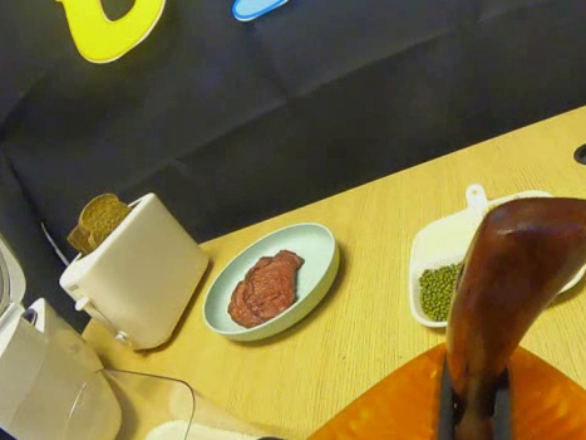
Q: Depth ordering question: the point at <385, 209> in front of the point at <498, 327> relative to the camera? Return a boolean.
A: False
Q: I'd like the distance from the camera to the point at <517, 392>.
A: 9.3 cm.
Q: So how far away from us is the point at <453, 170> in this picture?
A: Around 51.1 cm.
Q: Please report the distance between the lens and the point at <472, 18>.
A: It's 49.9 cm away.
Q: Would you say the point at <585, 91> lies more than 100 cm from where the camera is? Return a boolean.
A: False
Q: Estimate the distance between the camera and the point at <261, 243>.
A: The point at <261, 243> sits about 59.4 cm away.
